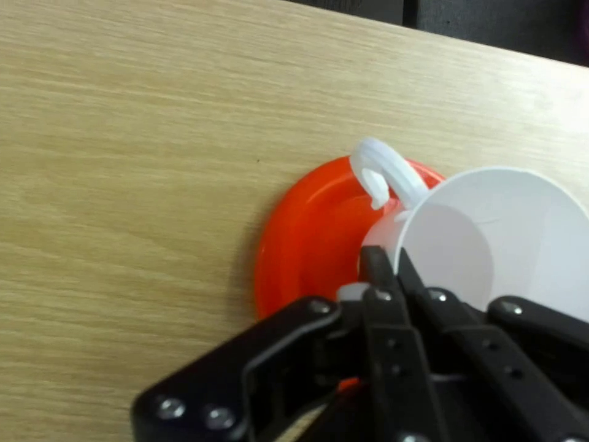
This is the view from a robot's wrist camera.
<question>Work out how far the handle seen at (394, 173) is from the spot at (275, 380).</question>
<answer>Around 10.8 centimeters</answer>
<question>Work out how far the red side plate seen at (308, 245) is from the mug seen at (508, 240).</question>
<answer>Around 9.4 centimeters</answer>
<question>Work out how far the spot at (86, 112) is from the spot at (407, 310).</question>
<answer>Around 19.2 centimeters</answer>
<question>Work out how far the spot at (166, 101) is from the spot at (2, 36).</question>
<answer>Around 8.6 centimeters</answer>
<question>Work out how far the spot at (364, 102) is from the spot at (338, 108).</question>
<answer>Around 1.7 centimeters</answer>
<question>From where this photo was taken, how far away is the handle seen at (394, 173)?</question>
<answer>Around 18.3 centimeters</answer>
